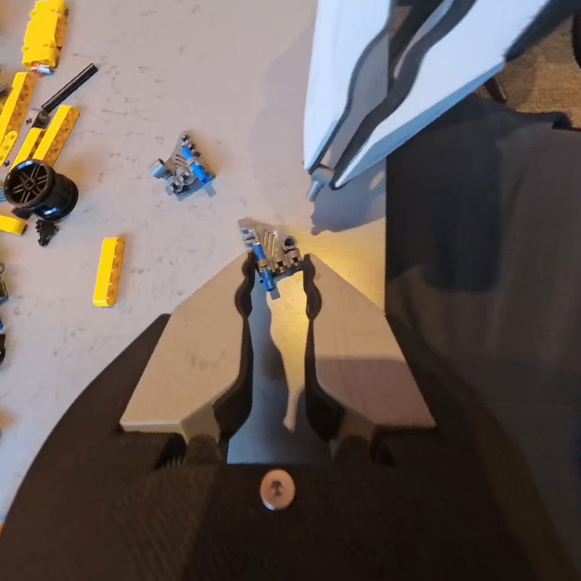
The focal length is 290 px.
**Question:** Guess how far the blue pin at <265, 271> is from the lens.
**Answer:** 14.2 centimetres.

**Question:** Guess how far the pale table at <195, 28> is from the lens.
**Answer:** 19.7 centimetres.

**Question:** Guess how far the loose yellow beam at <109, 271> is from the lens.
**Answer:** 16.0 centimetres.

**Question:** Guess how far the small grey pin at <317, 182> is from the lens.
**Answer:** 12.6 centimetres.

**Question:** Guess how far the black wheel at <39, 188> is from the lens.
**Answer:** 16.5 centimetres.

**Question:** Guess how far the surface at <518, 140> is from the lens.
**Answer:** 24.0 centimetres.

